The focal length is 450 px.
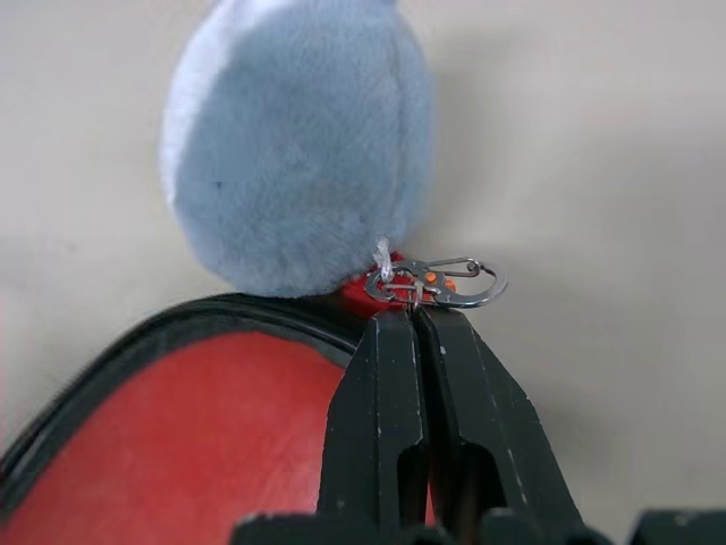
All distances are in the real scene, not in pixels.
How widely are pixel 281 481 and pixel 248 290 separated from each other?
5.1 cm

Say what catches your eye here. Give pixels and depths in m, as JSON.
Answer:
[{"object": "small metal clip", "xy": [445, 283], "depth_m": 0.096}, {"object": "grey ball", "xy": [297, 149], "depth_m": 0.094}]

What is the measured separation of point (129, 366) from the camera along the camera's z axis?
139 millimetres

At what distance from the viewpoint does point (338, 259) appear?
10.3 cm

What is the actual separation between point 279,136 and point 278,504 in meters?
0.09

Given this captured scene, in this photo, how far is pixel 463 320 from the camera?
8.2 cm

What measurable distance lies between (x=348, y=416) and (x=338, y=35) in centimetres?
7.3

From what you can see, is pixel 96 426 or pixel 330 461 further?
pixel 96 426

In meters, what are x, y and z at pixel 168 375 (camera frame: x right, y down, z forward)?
(-0.057, 0.031, 0.134)

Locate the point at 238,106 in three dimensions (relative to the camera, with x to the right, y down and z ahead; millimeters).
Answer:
(-24, -34, 92)

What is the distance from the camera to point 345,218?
0.10 meters

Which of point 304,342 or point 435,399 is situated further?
point 304,342

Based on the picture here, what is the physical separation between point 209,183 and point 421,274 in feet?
0.16

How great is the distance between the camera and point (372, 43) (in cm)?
9.1

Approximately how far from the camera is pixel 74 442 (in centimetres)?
14.1

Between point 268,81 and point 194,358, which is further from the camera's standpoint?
point 194,358

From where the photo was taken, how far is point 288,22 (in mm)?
88

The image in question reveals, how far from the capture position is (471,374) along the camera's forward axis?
0.07 meters
